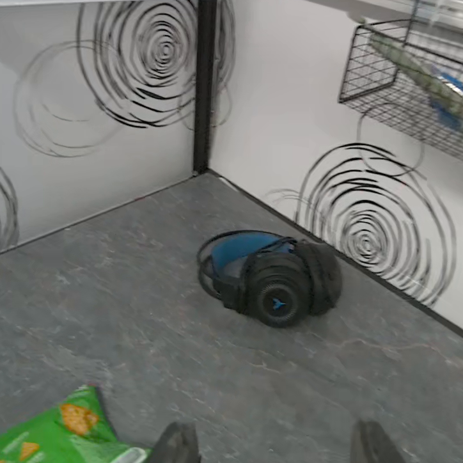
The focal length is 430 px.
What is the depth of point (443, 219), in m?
0.69
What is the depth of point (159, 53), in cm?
82.5
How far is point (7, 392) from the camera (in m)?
0.49
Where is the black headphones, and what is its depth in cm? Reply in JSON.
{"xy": [273, 277], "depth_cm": 58.4}
